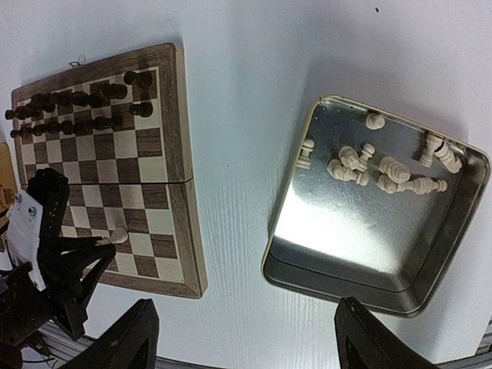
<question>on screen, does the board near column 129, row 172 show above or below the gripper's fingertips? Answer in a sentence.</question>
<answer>The board near column 129, row 172 appears above the gripper's fingertips in the shot.</answer>
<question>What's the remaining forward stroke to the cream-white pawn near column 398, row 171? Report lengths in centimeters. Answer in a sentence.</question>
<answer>The fingertips would draw level with the cream-white pawn near column 398, row 171 after a forward move of 13.4 centimeters.</answer>
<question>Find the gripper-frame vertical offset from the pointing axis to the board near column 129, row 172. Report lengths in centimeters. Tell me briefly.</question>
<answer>It's 4.9 centimeters down.</answer>
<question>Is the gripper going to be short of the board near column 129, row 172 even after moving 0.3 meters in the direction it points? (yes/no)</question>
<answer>no</answer>
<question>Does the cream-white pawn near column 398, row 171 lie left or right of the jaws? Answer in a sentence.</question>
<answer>With the gripper as reference, the cream-white pawn near column 398, row 171 sits to the right.</answer>
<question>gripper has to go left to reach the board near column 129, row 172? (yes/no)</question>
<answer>yes</answer>
